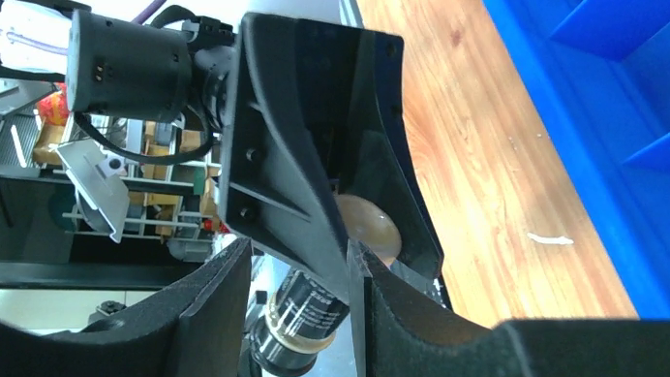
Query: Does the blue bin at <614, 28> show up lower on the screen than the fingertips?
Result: no
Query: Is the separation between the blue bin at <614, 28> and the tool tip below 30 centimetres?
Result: yes
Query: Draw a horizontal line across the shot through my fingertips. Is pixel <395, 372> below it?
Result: yes
